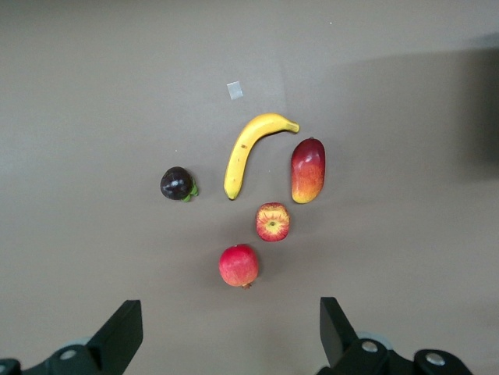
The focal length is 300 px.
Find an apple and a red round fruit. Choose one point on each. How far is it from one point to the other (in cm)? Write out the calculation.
Apple: pixel (273, 215), depth ≈ 55.2 cm
Red round fruit: pixel (238, 265), depth ≈ 56.3 cm
Gap across the image ≈ 11.4 cm
Depth gap = 56.3 − 55.2 = 1.1 cm
Distance = √(gap across the image² + depth gap²) = √(11.4² + 1.1²) = 11.5 cm
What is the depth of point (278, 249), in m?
0.620
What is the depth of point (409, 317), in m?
0.636
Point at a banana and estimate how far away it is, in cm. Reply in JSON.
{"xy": [266, 124], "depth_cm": 55.2}
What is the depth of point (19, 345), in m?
0.661
